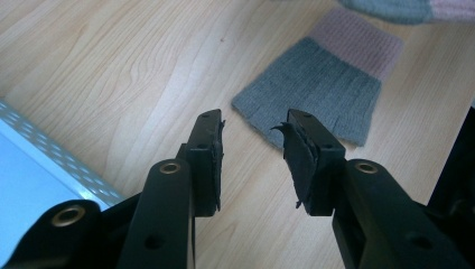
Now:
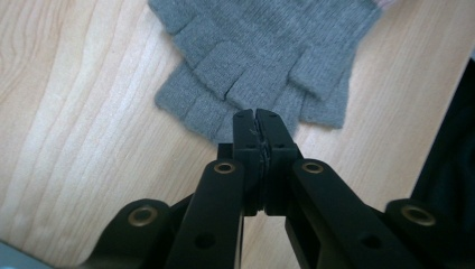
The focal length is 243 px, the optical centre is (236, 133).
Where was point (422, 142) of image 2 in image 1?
[436, 163]
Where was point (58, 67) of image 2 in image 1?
[172, 81]
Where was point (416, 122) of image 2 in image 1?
[430, 147]
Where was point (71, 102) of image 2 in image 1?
[177, 104]
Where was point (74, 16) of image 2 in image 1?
[187, 51]
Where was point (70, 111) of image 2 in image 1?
[175, 110]
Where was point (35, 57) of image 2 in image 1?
[158, 74]
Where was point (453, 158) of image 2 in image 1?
[466, 184]
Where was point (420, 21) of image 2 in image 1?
[430, 76]
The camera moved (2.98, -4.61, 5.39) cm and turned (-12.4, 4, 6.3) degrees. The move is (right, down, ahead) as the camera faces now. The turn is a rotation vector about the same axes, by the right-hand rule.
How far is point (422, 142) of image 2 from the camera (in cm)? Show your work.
Match in image 1: (436, 163)
Lens distortion: small
Without the rotation = (436, 163) rotated by (12.4, -4, -6.3) degrees = (409, 90)
Disparity in y = 90 - 142 = -52 px
Pixels from centre = 90 - 133 = -43 px
Depth = (focal length * move down - pixels from centre * move ahead) / disparity = (243 * (-4.61) - (-43) * 5.39) / (-52) = (-1120.23 - (-231.77)) / (-52) = -888.46 / (-52) = 17.1 cm
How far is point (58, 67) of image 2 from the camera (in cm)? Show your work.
Match in image 1: (172, 81)
Lens distortion: small
Without the rotation = (172, 81) rotated by (12.4, -4, -6.3) degrees = (139, 30)
Disparity in x = 139 - 58 = 81 px
Pixels from centre = 139 - 236 = -97 px
Depth = (focal length * move right - pixels from centre * move ahead) / disparity = (243 * 2.98 - (-97) * 5.39) / 81 = (724.14 - (-522.83)) / 81 = 1246.97 / 81 = 15.4 cm
